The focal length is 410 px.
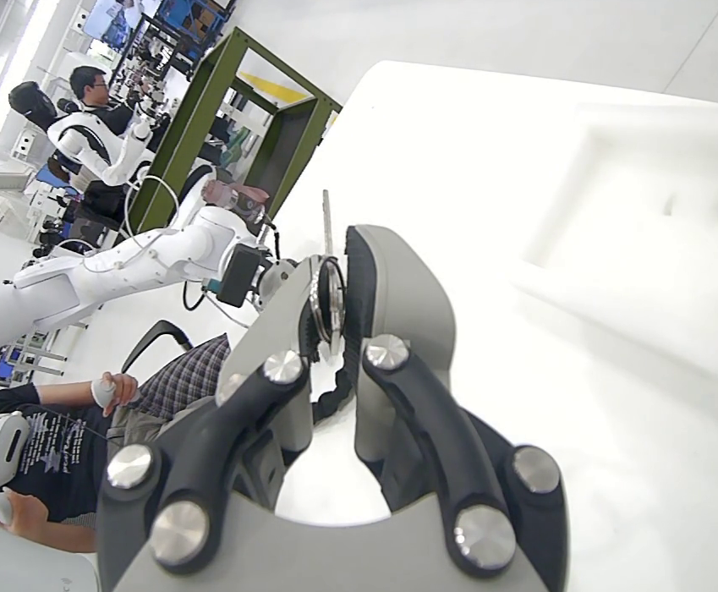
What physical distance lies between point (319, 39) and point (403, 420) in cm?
308.3

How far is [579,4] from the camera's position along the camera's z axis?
1146mm

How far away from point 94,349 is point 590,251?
498.9 cm

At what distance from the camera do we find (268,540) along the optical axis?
6.4 centimetres

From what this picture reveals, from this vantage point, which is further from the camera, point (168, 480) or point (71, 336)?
point (71, 336)

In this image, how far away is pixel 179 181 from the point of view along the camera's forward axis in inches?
40.52

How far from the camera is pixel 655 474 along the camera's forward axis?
26.2 cm

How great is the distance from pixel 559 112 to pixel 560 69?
0.970 m

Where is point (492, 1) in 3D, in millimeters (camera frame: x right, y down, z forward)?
(520, -1148, 1441)

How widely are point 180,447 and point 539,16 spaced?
1650mm

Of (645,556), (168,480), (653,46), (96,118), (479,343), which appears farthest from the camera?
(96,118)

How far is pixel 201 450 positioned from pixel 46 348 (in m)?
6.160

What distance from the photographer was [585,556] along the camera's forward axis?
0.277m

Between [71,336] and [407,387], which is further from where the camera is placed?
[71,336]

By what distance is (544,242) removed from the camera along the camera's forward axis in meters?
0.336

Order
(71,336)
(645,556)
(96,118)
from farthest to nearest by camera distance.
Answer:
(71,336) → (96,118) → (645,556)

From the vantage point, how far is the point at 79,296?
585 mm

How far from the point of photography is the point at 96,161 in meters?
2.004

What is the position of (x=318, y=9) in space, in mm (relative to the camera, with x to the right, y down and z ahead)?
(-316, -2150, 2787)

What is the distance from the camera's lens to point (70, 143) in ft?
6.324

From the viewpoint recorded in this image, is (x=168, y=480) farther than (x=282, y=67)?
No

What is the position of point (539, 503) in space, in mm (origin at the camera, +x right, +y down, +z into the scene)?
(30, 34, 69)

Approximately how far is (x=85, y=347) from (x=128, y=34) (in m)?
3.651
